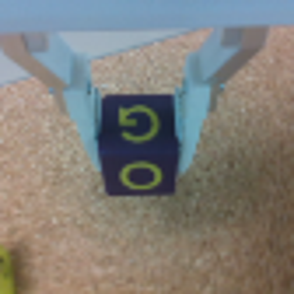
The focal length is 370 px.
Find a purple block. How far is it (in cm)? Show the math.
Pixel: (138, 145)
Edges: (99, 145), (176, 145)
Size in the image = 176 − 99 = 77 px
True size ≈ 3.5 cm
Depth = focal length × true size ÷ size in the image = 370 × 3.5 ÷ 77 = 16.8 cm
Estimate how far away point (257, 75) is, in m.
0.296
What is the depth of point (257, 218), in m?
0.224
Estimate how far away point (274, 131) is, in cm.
26.1
